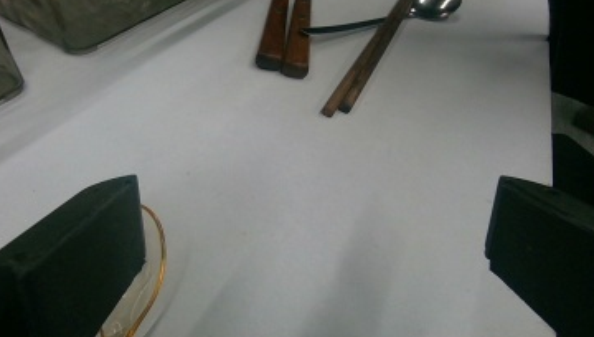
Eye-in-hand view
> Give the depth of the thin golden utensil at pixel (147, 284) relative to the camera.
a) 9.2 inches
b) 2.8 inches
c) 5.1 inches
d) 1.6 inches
c)
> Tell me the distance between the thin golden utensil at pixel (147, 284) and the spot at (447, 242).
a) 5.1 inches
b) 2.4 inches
a)
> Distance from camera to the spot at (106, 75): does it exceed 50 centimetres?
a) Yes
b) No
b)
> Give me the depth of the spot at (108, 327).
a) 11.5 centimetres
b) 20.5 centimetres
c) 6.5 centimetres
a)
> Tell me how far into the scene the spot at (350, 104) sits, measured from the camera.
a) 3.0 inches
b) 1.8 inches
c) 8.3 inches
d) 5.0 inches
c)
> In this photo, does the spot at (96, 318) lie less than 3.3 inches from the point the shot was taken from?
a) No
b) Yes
b)
